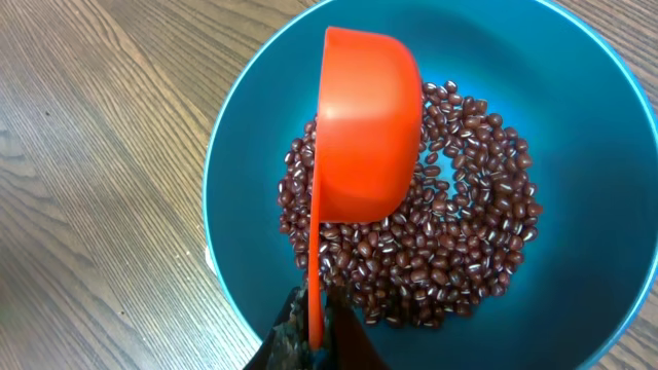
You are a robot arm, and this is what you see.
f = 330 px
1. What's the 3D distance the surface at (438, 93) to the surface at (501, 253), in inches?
3.4 in.
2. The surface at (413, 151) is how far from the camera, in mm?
93 mm.
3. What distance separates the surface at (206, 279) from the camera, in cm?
26.0 cm.
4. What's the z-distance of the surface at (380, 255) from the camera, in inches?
6.6 in.
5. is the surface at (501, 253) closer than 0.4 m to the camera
Yes.
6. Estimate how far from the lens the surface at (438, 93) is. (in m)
0.178 m.
